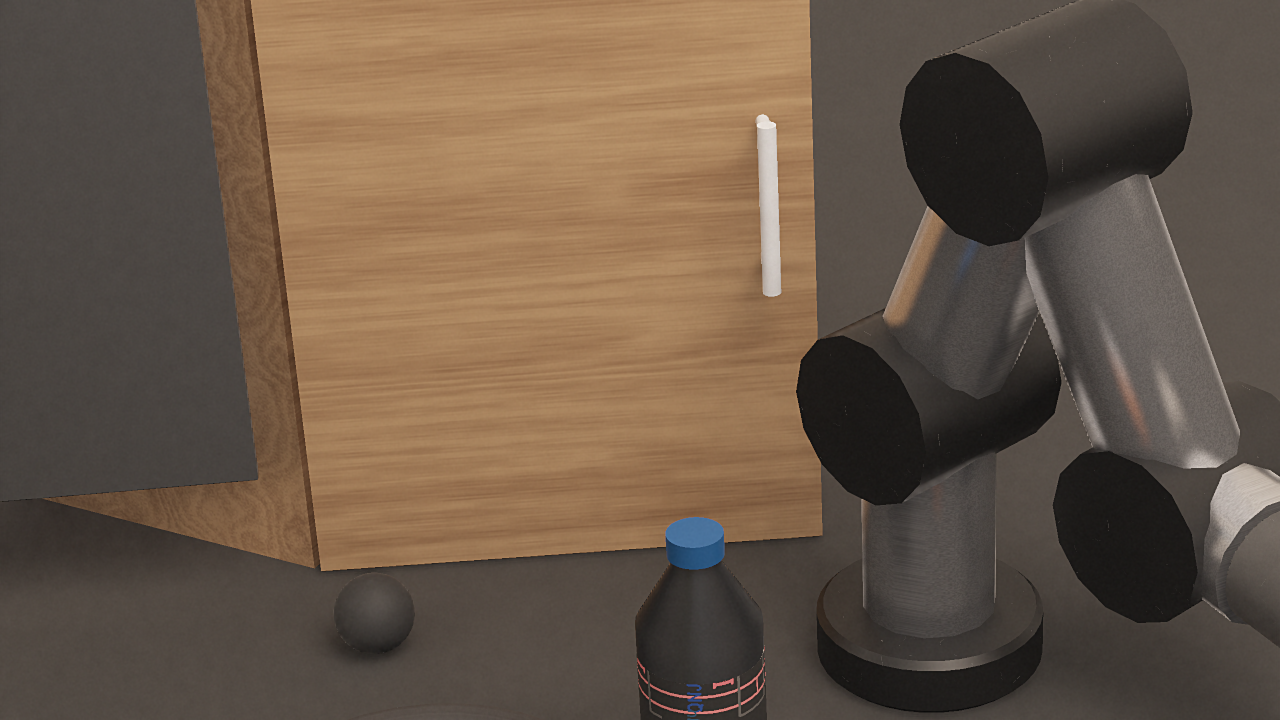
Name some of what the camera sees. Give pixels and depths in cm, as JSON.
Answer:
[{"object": "ball", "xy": [374, 613], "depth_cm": 164.1}]

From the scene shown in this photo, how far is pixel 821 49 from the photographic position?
2487 millimetres

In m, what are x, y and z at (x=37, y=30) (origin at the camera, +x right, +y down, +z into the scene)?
(-0.334, -0.183, 1.556)

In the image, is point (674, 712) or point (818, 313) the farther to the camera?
point (818, 313)

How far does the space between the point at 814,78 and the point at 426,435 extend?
825mm

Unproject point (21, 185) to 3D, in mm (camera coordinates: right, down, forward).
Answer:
(-353, -99, 1598)

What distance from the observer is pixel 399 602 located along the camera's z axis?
164.9 centimetres

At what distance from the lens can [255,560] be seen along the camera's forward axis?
1771 millimetres

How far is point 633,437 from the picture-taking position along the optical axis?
1.717 meters

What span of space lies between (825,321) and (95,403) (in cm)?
58.2

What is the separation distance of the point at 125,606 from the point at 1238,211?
0.921 meters

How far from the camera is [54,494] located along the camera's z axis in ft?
5.553

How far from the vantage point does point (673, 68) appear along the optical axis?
5.269ft

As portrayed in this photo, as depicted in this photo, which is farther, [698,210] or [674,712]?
[698,210]

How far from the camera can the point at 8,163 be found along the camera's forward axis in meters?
1.591

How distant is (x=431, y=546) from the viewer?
68.75 inches

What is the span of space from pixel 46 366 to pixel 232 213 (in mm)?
142

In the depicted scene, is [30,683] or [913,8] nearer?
[30,683]
